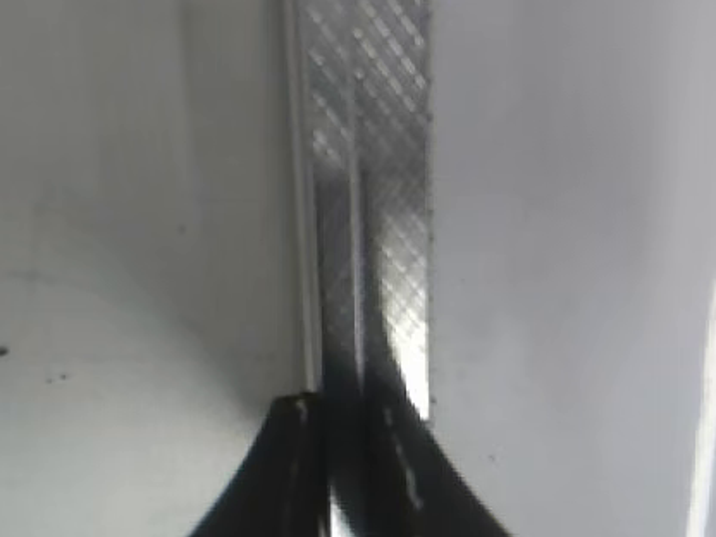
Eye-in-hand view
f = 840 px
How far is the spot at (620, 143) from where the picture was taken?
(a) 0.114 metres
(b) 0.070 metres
a
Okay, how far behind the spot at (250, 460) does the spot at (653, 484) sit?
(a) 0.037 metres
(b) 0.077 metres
a
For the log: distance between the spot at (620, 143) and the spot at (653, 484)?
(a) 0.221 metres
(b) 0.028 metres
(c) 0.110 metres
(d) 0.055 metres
d
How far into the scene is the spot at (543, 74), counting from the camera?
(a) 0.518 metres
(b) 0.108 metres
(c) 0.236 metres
b
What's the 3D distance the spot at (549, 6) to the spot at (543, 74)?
0.008 metres
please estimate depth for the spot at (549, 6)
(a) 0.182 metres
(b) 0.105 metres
b
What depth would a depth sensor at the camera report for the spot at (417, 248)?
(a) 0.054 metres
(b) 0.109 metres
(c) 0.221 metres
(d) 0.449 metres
b
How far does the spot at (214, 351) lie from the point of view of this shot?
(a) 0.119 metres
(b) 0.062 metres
a
